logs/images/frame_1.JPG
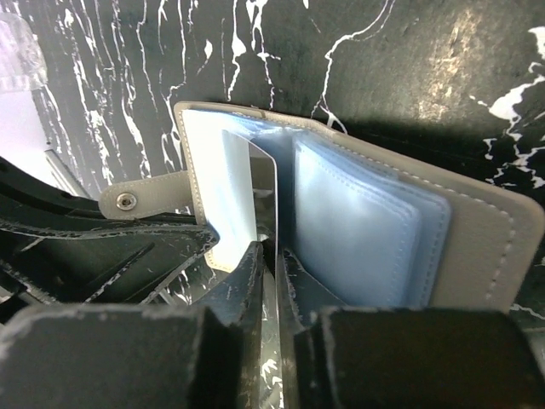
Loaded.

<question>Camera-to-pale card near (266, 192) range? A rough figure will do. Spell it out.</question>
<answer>Thirteen centimetres</answer>
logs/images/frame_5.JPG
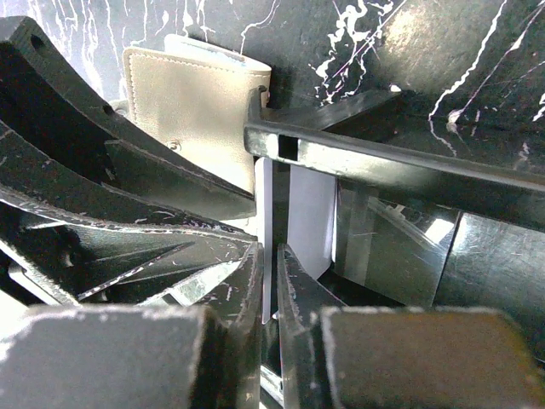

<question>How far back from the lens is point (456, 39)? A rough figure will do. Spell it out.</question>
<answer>Twelve centimetres</answer>
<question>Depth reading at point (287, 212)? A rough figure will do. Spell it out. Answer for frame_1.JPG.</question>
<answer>Thirteen centimetres</answer>
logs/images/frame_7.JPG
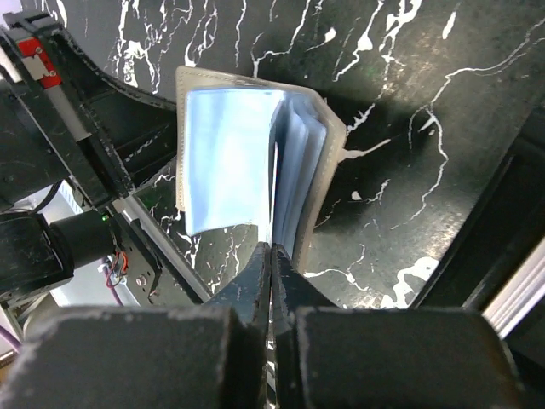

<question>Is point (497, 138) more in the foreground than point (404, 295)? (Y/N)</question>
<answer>Y</answer>
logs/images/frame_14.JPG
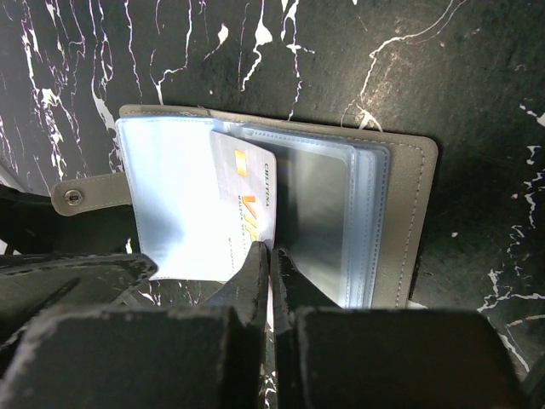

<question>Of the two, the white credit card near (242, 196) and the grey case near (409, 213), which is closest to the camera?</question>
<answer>The grey case</answer>
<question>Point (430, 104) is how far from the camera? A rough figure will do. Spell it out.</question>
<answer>Ten centimetres</answer>
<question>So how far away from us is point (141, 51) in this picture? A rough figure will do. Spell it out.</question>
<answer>Seventeen centimetres</answer>
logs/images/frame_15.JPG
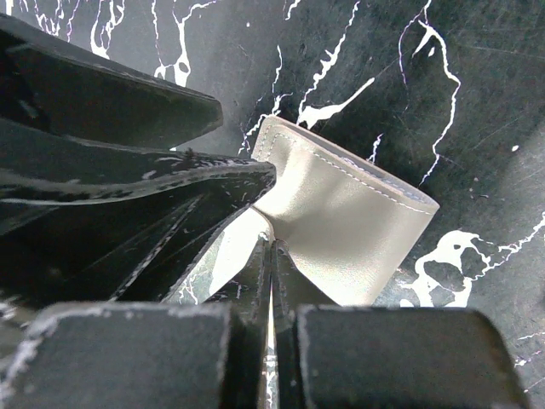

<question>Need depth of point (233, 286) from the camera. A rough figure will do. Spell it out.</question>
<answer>Nine centimetres</answer>
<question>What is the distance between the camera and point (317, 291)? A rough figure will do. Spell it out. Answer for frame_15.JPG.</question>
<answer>Nine centimetres</answer>
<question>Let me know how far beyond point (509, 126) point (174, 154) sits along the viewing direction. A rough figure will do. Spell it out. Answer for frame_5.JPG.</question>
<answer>Three centimetres</answer>
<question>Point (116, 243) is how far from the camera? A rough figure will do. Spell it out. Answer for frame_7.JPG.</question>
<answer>Forty-two centimetres</answer>
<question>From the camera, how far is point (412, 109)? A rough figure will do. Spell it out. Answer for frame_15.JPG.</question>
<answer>Thirteen centimetres</answer>
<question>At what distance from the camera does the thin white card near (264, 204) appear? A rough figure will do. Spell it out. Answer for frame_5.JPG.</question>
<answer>Twelve centimetres</answer>
